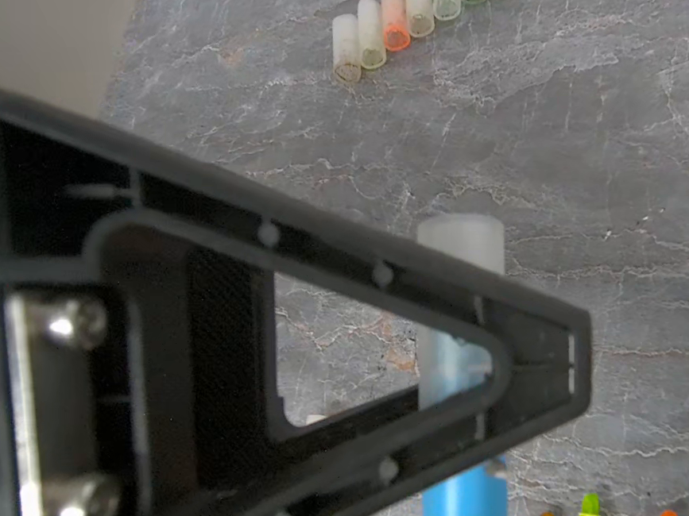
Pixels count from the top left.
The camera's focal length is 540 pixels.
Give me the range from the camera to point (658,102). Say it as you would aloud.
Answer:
nine inches
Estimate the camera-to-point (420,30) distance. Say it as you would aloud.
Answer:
twelve inches
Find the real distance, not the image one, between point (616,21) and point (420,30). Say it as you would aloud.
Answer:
four inches
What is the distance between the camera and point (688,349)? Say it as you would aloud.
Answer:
seven inches
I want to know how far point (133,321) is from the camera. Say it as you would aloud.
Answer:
three inches
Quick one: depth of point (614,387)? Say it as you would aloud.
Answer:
seven inches
